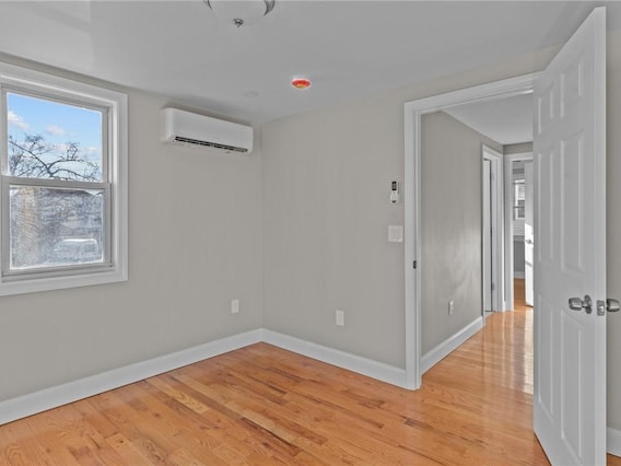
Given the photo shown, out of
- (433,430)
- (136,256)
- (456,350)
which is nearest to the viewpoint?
(433,430)

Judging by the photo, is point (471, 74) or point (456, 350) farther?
point (456, 350)

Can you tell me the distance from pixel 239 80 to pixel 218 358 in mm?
2452

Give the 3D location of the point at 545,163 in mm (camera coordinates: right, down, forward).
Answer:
(1283, -380, 2048)

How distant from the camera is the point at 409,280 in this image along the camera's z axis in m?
2.91

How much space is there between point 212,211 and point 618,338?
3189 mm

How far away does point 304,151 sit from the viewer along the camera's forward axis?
370 cm

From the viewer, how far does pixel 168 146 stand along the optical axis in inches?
131

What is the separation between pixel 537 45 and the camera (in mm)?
2220

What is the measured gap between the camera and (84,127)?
294 centimetres

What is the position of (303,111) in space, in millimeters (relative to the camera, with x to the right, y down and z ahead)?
(-65, -1157, 3633)

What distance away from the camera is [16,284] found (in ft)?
8.34

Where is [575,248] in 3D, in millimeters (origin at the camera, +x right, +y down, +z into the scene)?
(1194, 71, 1681)

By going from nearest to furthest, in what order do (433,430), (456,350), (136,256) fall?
1. (433,430)
2. (136,256)
3. (456,350)

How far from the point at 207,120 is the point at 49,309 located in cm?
189

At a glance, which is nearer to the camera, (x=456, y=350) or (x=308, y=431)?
(x=308, y=431)

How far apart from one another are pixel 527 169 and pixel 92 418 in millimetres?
5765

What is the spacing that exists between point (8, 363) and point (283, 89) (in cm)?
266

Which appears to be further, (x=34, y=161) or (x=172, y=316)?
(x=172, y=316)

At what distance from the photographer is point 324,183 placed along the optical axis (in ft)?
11.7

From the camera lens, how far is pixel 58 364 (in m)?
2.73

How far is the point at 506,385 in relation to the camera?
2.92 metres

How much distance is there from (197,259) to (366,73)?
2180mm
